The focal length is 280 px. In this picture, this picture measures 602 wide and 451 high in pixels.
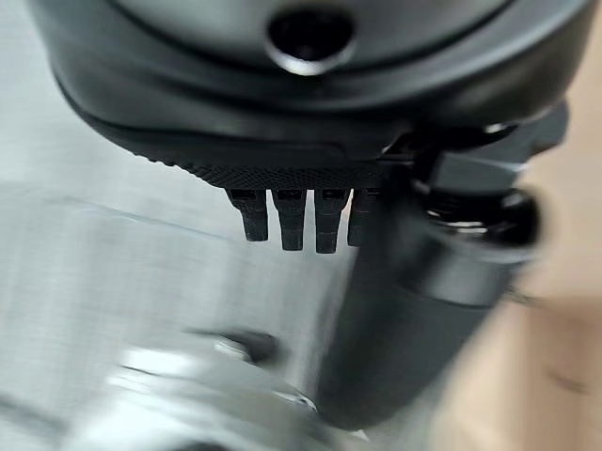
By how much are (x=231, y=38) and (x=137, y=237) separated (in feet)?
1.82

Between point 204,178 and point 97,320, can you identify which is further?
point 97,320

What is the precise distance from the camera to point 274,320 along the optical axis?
54.2 cm

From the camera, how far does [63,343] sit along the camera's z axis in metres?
0.46

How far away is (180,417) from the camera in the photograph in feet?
0.47

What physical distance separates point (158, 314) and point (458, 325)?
549mm

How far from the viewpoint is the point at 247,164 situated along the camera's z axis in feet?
0.20

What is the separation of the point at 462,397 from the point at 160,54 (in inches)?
26.24

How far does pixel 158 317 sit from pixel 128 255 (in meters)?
0.12

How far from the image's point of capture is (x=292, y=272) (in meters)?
0.56

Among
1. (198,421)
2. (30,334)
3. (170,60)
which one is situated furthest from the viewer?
(30,334)

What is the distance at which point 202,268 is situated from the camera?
523 mm

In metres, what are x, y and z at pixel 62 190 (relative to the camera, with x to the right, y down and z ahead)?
(-0.426, -0.077, 0.483)

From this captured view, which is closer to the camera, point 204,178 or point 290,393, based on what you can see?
point 204,178

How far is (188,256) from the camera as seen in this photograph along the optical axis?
520mm

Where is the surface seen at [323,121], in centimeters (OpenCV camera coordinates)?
(0.2, -1.9, 4.7)

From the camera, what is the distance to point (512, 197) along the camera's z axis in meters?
0.05

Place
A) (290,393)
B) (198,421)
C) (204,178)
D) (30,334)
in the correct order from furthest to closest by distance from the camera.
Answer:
(30,334), (290,393), (198,421), (204,178)

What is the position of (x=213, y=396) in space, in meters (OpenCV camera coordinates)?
(-0.055, 0.088, 0.155)

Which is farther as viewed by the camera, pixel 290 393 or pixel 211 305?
pixel 211 305

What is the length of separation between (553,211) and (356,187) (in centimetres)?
42.0

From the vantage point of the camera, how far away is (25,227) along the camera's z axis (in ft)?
1.52

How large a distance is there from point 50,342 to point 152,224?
245 mm
